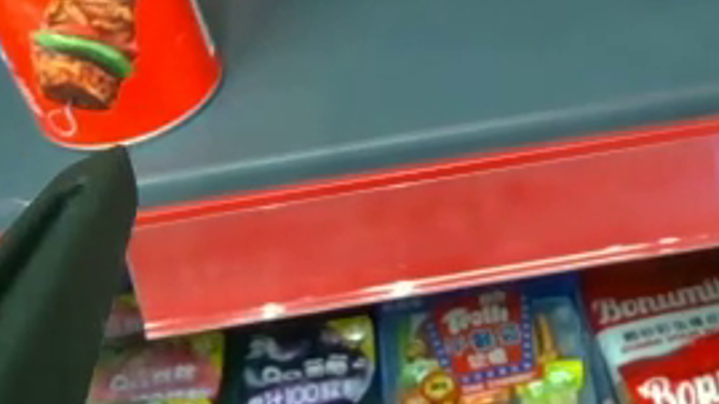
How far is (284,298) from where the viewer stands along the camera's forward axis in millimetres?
259

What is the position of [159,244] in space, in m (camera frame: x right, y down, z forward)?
(-0.057, 0.013, 0.255)

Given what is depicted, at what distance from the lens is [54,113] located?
270 mm

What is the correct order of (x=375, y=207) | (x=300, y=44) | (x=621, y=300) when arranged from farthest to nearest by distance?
(x=621, y=300) > (x=300, y=44) > (x=375, y=207)

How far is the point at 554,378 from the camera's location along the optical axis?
613 millimetres

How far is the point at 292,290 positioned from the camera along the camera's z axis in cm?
25.8

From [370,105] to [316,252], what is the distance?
49 millimetres

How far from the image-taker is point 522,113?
0.834ft

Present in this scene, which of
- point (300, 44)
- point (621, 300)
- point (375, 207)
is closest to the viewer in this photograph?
point (375, 207)

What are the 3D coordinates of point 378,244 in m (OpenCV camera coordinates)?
(0.006, 0.013, 0.253)

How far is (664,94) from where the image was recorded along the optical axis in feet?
0.823

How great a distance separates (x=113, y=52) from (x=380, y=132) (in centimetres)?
8.0

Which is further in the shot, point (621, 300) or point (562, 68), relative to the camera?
point (621, 300)

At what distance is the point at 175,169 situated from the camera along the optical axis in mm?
260

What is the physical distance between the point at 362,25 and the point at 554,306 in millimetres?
408

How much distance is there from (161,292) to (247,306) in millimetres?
25

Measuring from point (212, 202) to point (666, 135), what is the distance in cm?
13.1

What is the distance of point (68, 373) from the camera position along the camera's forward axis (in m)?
0.105

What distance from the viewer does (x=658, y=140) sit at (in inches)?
9.55

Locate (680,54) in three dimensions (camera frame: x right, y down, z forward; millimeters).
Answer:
(100, -46, 265)

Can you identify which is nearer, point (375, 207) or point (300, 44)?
point (375, 207)

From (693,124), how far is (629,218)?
0.032m

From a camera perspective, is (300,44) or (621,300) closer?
(300,44)
